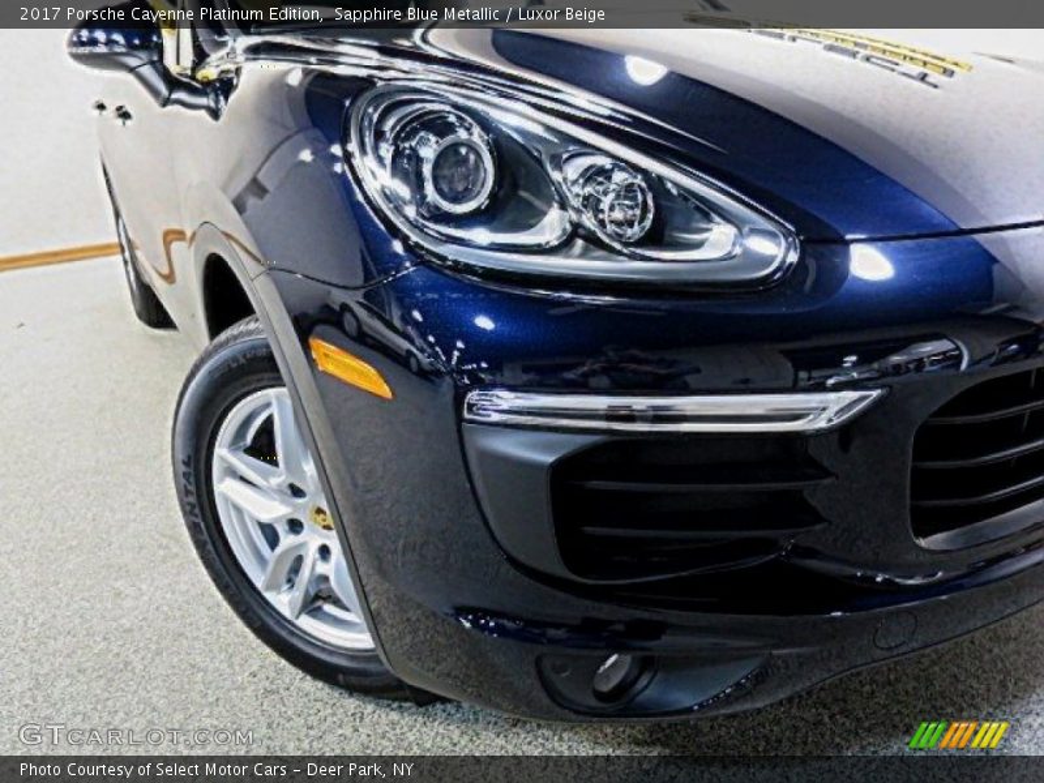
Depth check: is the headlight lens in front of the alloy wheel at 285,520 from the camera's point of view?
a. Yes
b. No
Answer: a
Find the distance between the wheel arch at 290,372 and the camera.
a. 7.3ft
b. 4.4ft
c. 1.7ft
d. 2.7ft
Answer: a
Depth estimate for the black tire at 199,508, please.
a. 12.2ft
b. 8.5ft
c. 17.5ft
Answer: b
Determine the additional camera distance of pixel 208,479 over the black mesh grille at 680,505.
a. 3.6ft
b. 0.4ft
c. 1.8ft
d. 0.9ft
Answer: c
